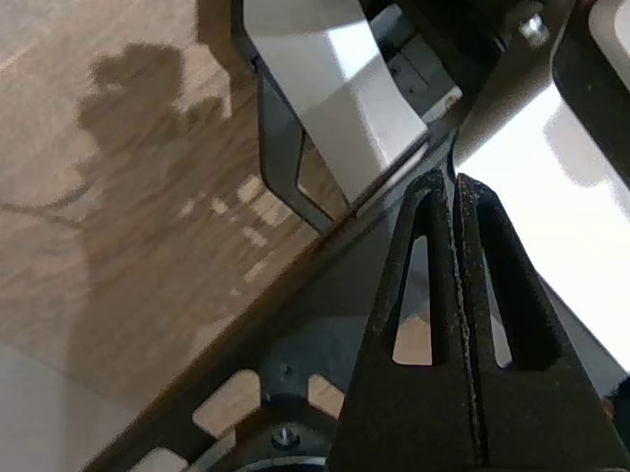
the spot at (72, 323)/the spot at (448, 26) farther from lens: The spot at (72, 323)
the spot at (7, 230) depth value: 781 mm
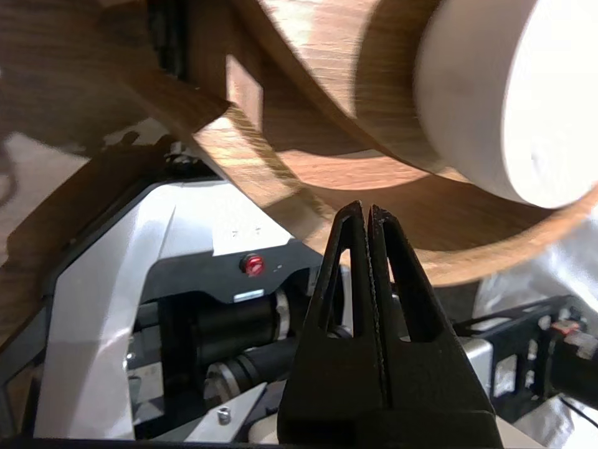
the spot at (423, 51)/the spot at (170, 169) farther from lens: The spot at (170, 169)
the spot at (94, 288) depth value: 482 mm
